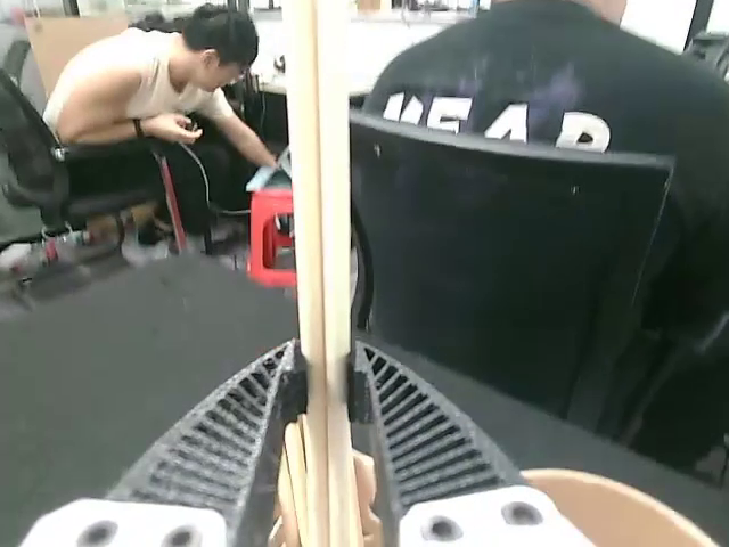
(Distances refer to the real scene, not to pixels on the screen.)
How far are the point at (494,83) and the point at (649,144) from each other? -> 14.9 centimetres
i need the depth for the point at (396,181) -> 50.5 centimetres
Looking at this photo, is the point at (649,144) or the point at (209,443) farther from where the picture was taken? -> the point at (649,144)
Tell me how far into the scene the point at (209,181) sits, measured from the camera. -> 181.7 centimetres
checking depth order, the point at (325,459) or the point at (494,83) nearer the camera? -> the point at (325,459)
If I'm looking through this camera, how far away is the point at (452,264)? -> 52.1 centimetres
